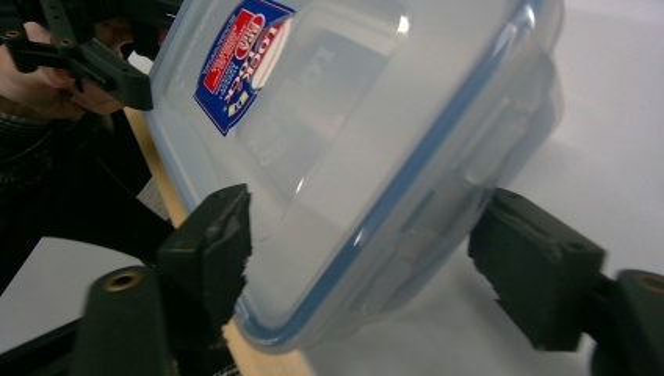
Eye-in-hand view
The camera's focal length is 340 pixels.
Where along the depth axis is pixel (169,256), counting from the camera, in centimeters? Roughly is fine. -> 6 centimeters, roughly.
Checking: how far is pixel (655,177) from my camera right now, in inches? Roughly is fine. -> I'd say 5 inches.
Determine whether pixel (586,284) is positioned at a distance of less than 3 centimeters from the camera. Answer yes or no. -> no
